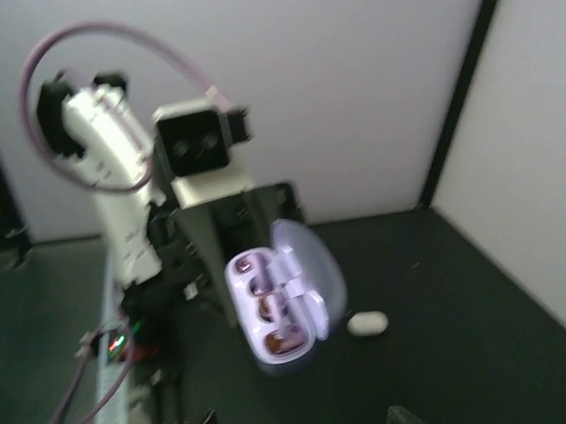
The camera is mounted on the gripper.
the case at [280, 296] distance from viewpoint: 171 mm
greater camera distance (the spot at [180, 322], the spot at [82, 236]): The spot at [82, 236]
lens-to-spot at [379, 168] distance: 1013 mm
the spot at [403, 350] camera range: 669 mm
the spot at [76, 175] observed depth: 495 mm
